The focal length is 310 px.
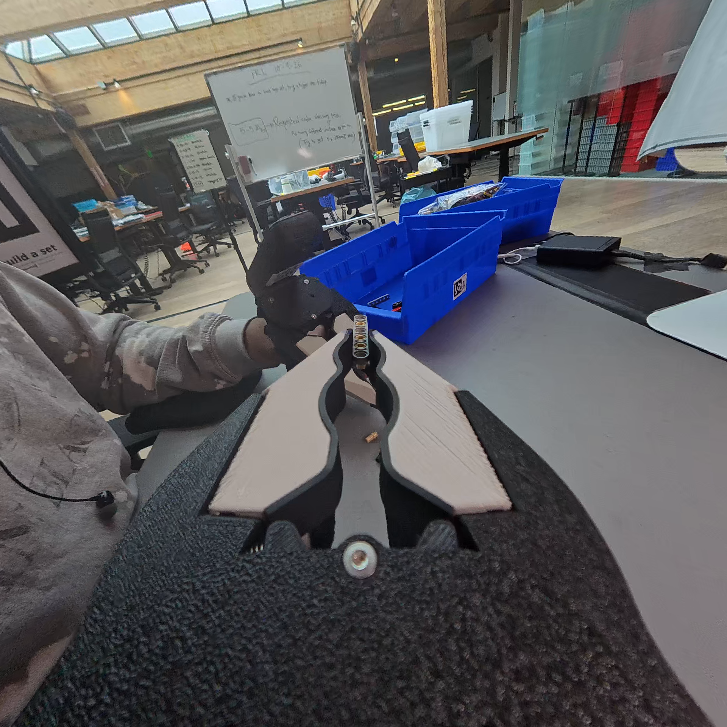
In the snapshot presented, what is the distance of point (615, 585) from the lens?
52mm

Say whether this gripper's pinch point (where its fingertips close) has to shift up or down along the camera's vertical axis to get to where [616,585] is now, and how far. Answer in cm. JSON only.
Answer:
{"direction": "down", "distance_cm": 5.2}

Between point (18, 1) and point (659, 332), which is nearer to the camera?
point (659, 332)

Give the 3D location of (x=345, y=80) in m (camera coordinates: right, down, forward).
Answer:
(-0.116, -1.874, 2.016)

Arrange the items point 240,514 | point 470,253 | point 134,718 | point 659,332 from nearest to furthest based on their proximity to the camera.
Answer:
point 134,718 → point 240,514 → point 659,332 → point 470,253

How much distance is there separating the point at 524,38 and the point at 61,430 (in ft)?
22.869

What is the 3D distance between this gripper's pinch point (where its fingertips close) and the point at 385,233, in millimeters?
503

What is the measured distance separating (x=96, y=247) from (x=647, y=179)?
19.199 ft

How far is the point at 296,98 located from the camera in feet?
6.594

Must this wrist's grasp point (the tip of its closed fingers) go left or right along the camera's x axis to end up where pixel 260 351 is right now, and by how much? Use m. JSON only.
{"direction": "left", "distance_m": 0.120}

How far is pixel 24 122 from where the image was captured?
4678 millimetres

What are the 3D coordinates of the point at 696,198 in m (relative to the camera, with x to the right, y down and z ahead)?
(2.884, -1.423, 2.639)

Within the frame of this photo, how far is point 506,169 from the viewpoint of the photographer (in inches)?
117.61

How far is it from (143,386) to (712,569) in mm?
523

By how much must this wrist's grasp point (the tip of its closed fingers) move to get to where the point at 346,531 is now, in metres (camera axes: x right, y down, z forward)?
(-0.013, 0.138, 0.073)

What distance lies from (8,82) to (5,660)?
7495 millimetres

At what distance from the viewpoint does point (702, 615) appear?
0.153 m

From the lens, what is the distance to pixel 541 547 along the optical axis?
5.7cm

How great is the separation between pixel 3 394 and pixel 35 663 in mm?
181

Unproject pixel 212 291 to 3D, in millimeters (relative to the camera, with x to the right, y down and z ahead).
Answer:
(-1692, -804, 3419)

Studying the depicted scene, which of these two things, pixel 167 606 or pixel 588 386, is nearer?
pixel 167 606

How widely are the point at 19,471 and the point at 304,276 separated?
268mm

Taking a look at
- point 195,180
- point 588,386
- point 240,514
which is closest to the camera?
point 240,514

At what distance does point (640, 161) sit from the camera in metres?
3.777

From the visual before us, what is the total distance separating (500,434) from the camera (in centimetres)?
8.1

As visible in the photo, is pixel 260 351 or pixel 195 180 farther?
pixel 195 180

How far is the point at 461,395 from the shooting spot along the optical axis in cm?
9.4
